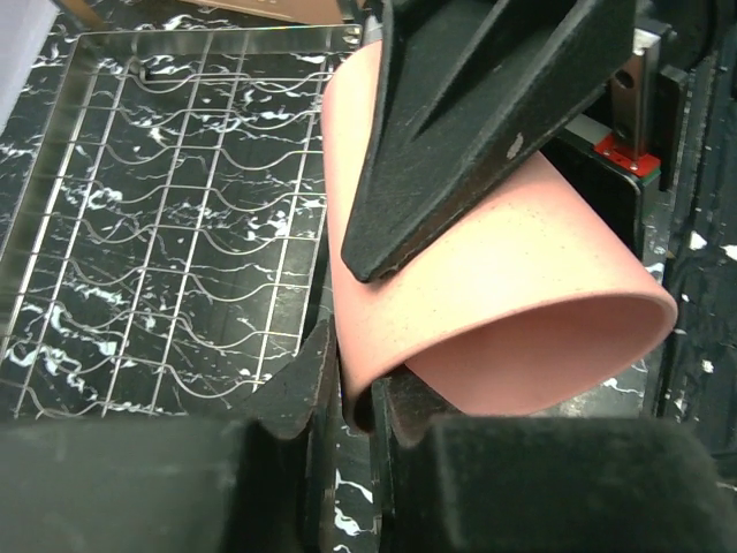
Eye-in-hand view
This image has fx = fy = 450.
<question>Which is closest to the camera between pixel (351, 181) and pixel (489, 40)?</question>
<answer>Pixel (489, 40)</answer>
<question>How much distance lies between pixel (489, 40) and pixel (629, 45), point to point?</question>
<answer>3.0 centimeters</answer>
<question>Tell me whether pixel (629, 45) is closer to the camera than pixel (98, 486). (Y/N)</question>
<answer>N</answer>
